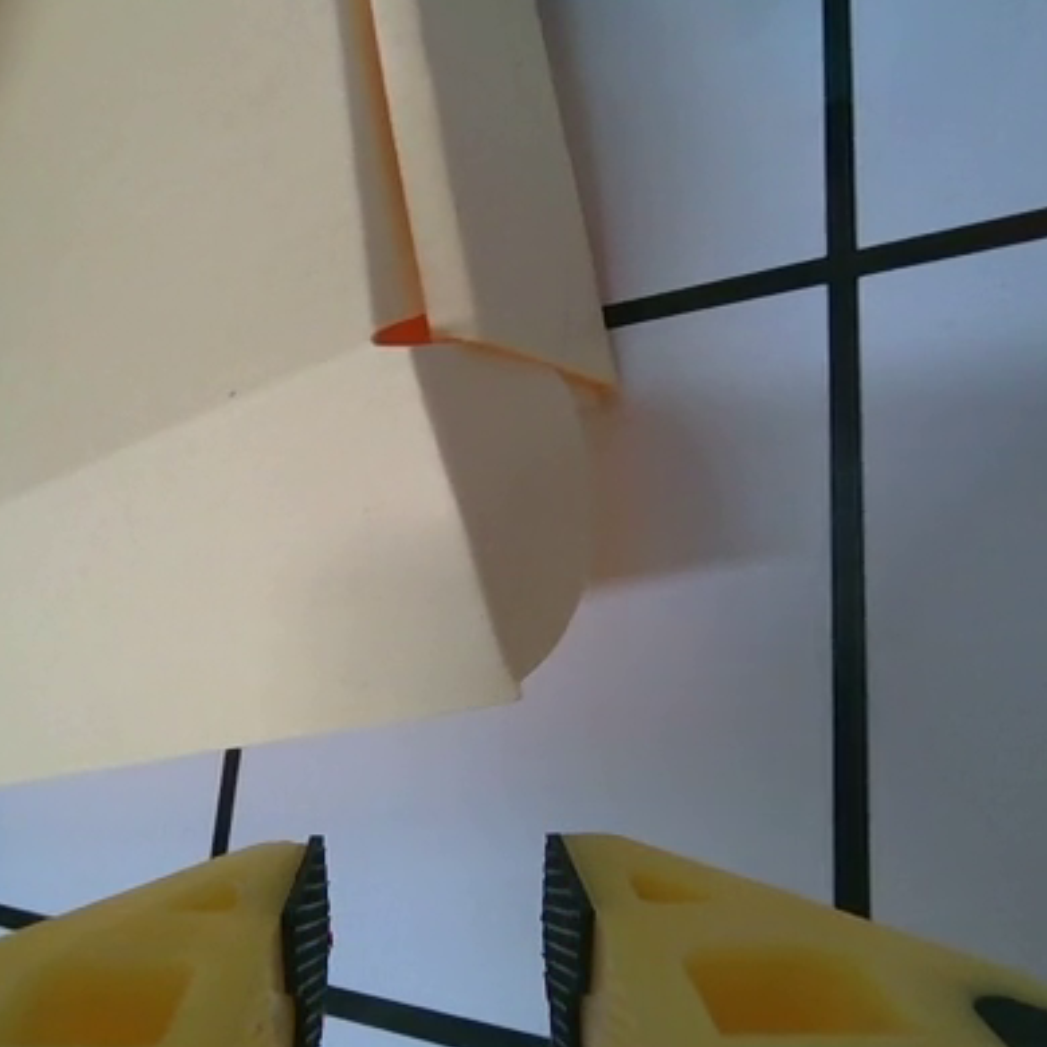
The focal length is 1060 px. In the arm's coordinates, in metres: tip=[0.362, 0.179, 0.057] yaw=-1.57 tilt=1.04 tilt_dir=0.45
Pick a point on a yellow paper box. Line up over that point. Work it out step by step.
Yellow paper box: pixel (202, 336)
Spot straight below the gripper: (667, 915)
Offset right in the image: about -0.029 m
Offset up in the image: about 0.066 m
Image right, in the arm's axes = (cos(yaw), sin(yaw)) = (cos(-1.57), sin(-1.57)) = (0.001, -1.000)
Image up, in the arm's axes = (-sin(yaw), cos(yaw)) = (1.000, 0.001)
Move = offset right * image right + offset up * image up = -0.029 * (0.001, -1.000) + 0.066 * (1.000, 0.001) = (0.066, 0.029) m
Target = tip + move = (0.362, 0.179) + (0.066, 0.029) = (0.428, 0.208) m
Distance to move = sqrt(0.066^2 + 0.029^2) = 0.072 m
Lined up before moving (within 0.02 m)? 0.072 >= 0.02, so no
